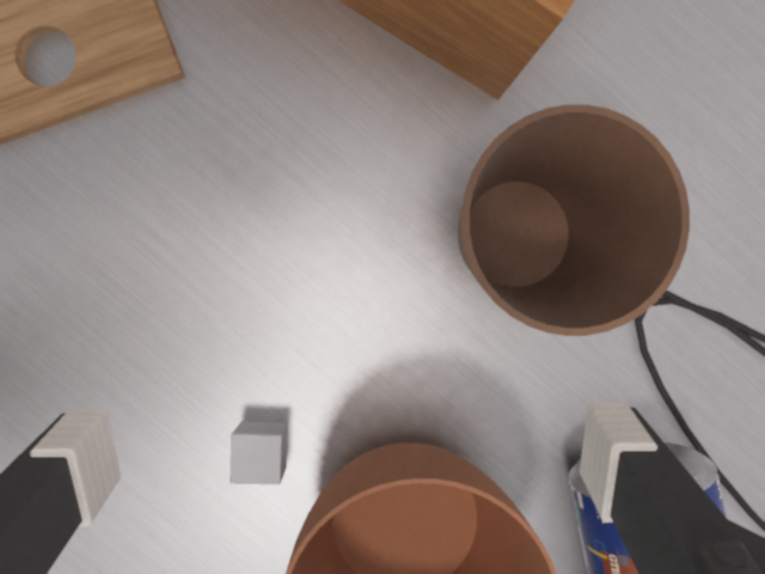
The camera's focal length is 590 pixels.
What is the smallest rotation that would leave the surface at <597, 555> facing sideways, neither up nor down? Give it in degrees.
18
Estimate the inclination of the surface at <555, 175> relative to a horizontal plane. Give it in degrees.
81
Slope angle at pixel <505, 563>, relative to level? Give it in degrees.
78
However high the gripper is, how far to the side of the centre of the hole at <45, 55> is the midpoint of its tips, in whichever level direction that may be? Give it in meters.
0.21
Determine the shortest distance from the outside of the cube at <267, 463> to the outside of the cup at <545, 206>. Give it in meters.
0.12
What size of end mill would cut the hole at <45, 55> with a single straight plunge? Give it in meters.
0.03
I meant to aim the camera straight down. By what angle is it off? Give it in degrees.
3
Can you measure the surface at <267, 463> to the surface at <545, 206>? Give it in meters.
0.19
